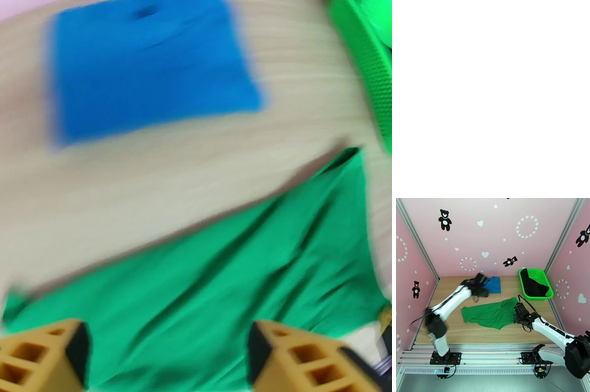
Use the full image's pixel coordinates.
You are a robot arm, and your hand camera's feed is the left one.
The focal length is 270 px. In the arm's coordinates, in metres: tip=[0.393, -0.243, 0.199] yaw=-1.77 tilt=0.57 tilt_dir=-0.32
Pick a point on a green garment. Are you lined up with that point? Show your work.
Green garment: pixel (239, 276)
Going straight down, the gripper lands at: (152, 263)
Offset right in the image ~ 0.094 m
Offset up in the image ~ -0.017 m
Image right, in the arm's axes = (cos(yaw), sin(yaw)) = (cos(-1.77), sin(-1.77)) = (-0.198, -0.980)
Image up, in the arm's axes = (-sin(yaw), cos(yaw)) = (0.980, -0.198)
Move = offset right * image right + offset up * image up = 0.094 * (-0.198, -0.980) + (-0.017) * (0.980, -0.198) = (-0.035, -0.089) m
Target = tip + move = (0.393, -0.243) + (-0.035, -0.089) = (0.358, -0.332) m
Distance to move = sqrt((-0.035)**2 + (-0.089)**2) = 0.096 m
Lined up (within 0.02 m)? 0.096 >= 0.02, so no
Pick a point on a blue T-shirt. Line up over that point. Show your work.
Blue T-shirt: pixel (149, 64)
Going straight down, the gripper lands at: (152, 263)
Offset right in the image ~ -0.007 m
Offset up in the image ~ 0.216 m
Image right, in the arm's axes = (cos(yaw), sin(yaw)) = (cos(-1.77), sin(-1.77)) = (-0.198, -0.980)
Image up, in the arm's axes = (-sin(yaw), cos(yaw)) = (0.980, -0.198)
Move = offset right * image right + offset up * image up = -0.007 * (-0.198, -0.980) + 0.216 * (0.980, -0.198) = (0.213, -0.036) m
Target = tip + move = (0.393, -0.243) + (0.213, -0.036) = (0.606, -0.279) m
Distance to move = sqrt(0.213**2 + (-0.036)**2) = 0.216 m
Lined up before moving (within 0.02 m)? 0.216 >= 0.02, so no
